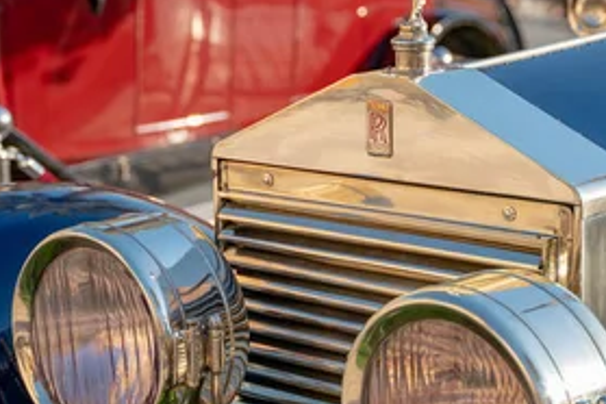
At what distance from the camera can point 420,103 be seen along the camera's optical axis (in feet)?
7.66

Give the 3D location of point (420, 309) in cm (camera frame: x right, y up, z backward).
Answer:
(14, -13, -198)

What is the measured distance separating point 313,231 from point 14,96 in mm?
4421

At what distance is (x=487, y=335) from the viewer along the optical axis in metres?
1.92

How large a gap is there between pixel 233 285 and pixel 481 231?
367 mm

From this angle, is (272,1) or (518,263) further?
(272,1)

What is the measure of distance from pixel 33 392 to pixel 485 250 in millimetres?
689

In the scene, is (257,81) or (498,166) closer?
(498,166)

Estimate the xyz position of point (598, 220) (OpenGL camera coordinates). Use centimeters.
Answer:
(40, -2, -221)

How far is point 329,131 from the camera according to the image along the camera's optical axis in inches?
96.5

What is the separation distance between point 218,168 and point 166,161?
4.31m

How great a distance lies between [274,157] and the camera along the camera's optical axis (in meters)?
2.53

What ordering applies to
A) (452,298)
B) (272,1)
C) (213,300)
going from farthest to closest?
(272,1)
(213,300)
(452,298)

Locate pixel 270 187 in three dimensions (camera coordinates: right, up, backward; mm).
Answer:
(-51, 22, -2557)

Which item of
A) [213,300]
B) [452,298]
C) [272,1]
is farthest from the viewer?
[272,1]

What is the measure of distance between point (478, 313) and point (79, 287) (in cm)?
67

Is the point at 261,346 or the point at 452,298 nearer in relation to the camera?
the point at 452,298

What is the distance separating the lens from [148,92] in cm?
706

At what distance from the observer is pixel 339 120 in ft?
7.98

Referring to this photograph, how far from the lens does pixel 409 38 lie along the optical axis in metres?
2.39

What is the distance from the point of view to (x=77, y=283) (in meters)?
2.35

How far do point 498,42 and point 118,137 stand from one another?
7.22ft

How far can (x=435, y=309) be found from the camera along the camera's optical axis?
1962 mm
